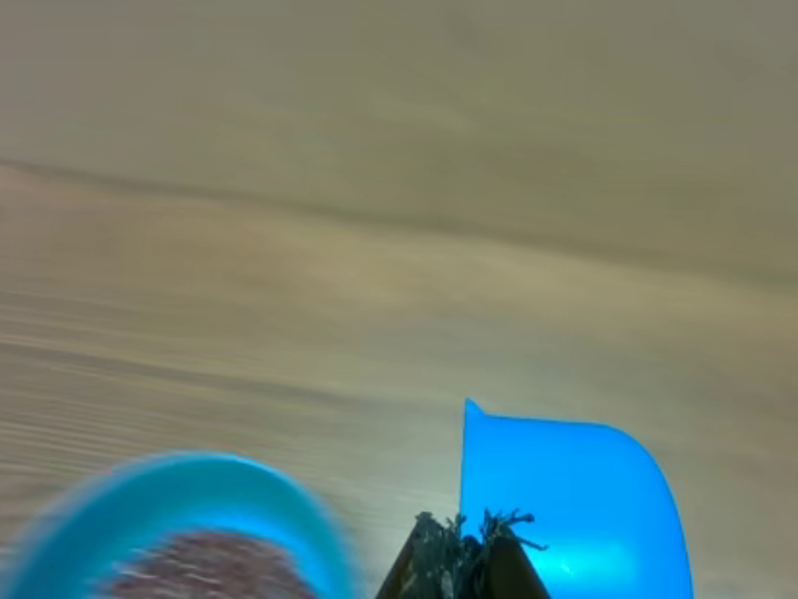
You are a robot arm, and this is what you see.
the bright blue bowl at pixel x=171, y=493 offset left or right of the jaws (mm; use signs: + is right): -164
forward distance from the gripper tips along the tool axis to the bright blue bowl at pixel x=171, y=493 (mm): 191
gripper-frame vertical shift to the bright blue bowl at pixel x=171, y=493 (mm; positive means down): 148
